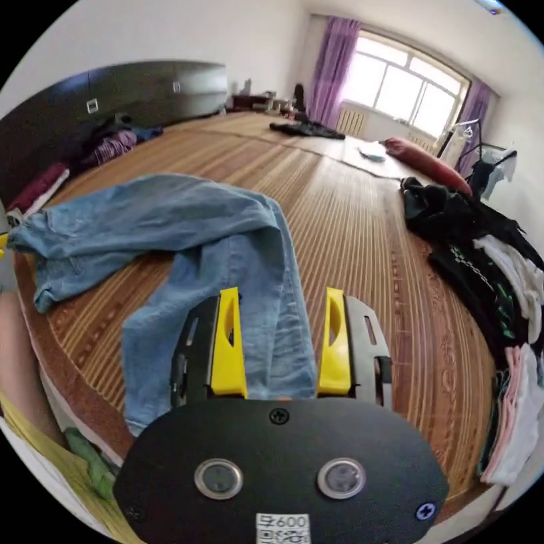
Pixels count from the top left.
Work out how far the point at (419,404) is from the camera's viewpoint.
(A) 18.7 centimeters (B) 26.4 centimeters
(A) 18.7 centimeters

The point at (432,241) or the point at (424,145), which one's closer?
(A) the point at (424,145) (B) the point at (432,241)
(B) the point at (432,241)

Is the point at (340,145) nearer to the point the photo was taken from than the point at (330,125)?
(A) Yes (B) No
(A) Yes

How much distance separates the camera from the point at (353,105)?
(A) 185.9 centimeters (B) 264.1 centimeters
(B) 264.1 centimeters

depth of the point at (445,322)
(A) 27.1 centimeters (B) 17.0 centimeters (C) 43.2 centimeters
(A) 27.1 centimeters

